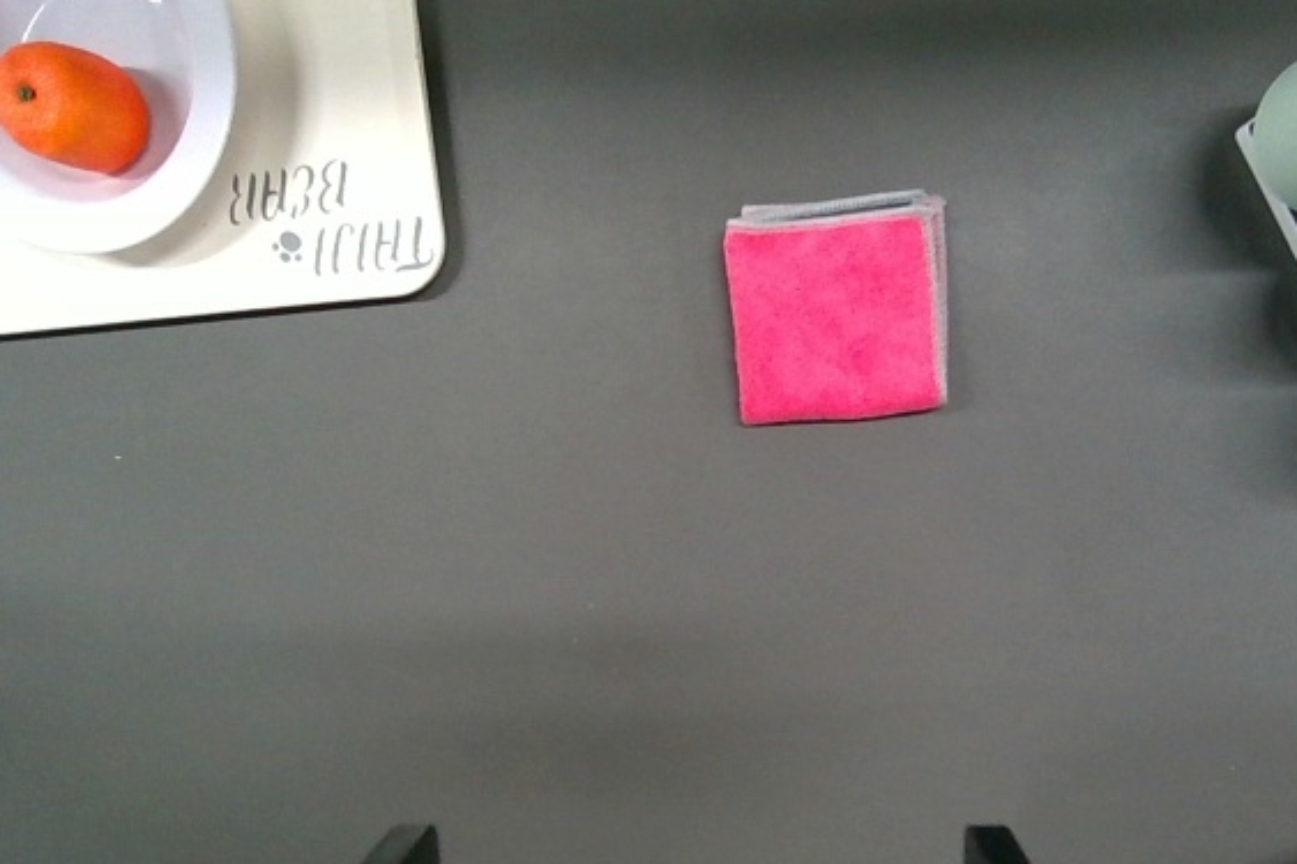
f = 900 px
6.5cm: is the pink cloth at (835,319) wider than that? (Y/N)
Y
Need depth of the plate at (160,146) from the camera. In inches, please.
22.0in
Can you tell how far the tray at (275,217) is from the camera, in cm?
55.8cm
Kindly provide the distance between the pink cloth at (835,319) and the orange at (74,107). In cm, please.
45.3cm
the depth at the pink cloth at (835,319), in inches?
20.1in
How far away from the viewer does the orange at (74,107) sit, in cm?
50.8cm
